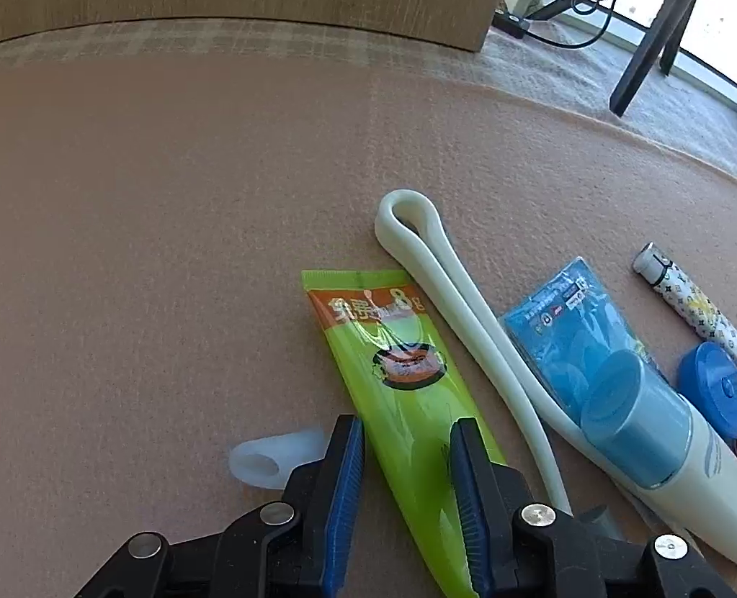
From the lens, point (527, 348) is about 0.148 m away.
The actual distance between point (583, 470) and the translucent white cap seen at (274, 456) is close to 0.108 m.
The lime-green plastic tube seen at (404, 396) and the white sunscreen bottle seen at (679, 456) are 0.089 m apart.
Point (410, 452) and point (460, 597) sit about 0.045 m from each other.
